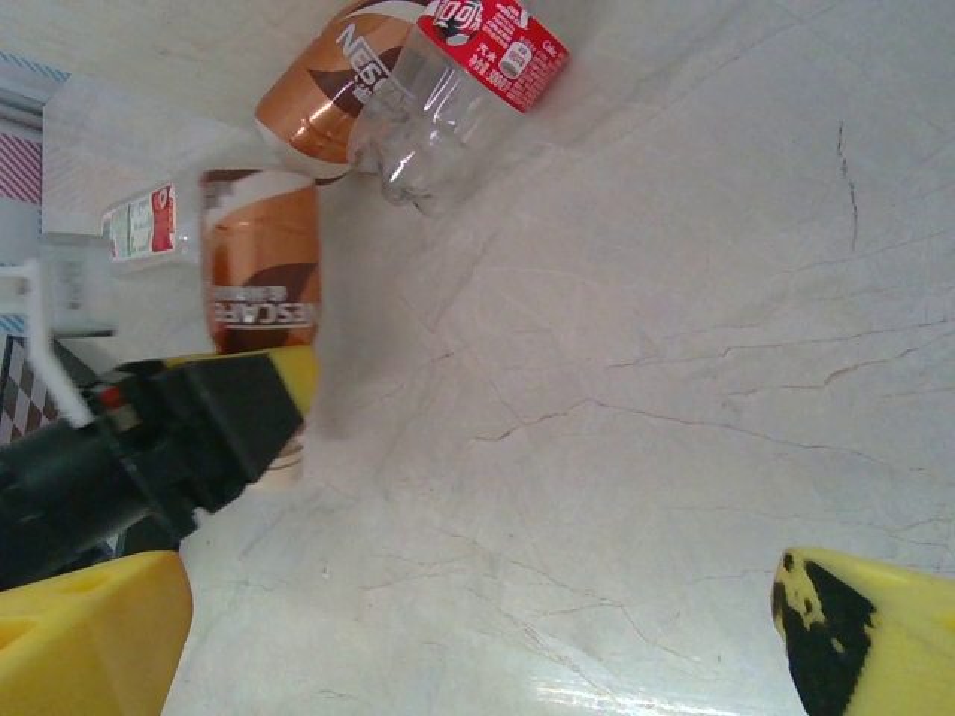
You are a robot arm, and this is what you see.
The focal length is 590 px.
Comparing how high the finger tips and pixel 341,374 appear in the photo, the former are lower.
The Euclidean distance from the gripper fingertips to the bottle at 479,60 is 0.211 metres.
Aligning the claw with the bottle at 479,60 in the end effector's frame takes 0.001 metres right and 0.077 metres up.
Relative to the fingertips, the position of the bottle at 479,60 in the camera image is higher.
